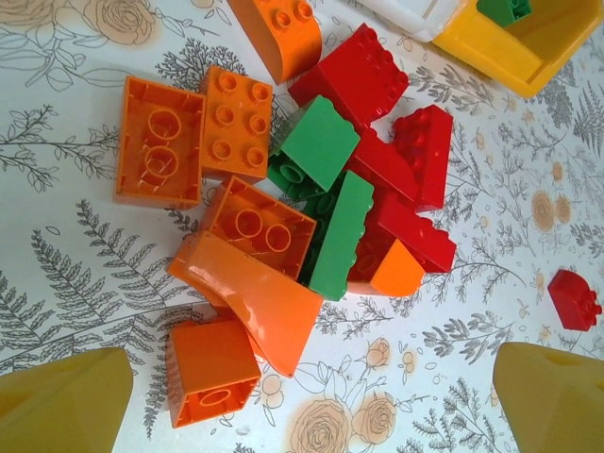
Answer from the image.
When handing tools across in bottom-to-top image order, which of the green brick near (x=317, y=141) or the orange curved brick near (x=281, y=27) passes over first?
the green brick
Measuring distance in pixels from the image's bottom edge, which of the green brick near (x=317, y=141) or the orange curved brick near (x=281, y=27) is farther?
the orange curved brick
